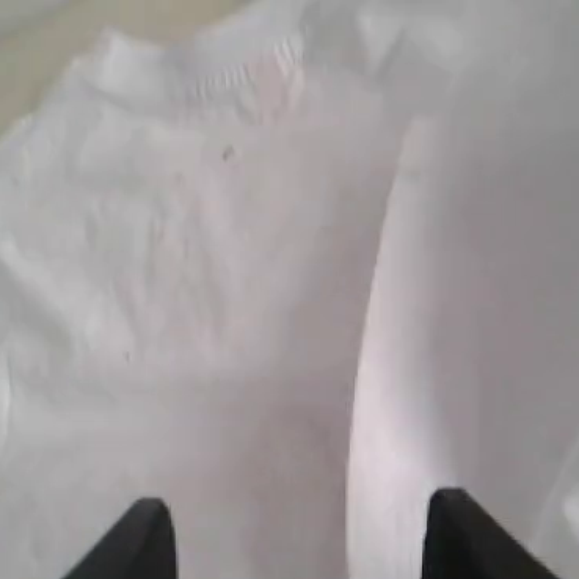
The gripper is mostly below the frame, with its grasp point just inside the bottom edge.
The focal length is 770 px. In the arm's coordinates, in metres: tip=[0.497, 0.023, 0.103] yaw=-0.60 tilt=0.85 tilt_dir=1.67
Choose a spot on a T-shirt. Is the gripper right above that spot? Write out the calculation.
T-shirt: pixel (187, 283)
Where the gripper would land: (519, 560)
Offset right in the image ≈ -0.112 m
Offset up in the image ≈ 0.093 m
Image right, in the arm's axes = (cos(yaw), sin(yaw)) = (cos(-0.60), sin(-0.60)) = (0.825, -0.565)
Image up, in the arm's axes = (-sin(yaw), cos(yaw)) = (0.565, 0.825)
Move = offset right · image right + offset up · image up = -0.112 · (0.825, -0.565) + 0.093 · (0.565, 0.825) = (-0.040, 0.140) m
Goal = tip + move = (0.497, 0.023) + (-0.040, 0.140) = (0.457, 0.163) m
Length of the move = √((-0.040)² + 0.140²) = 0.146 m
Lined up (within 0.02 m)? 0.146 ≥ 0.02, so no
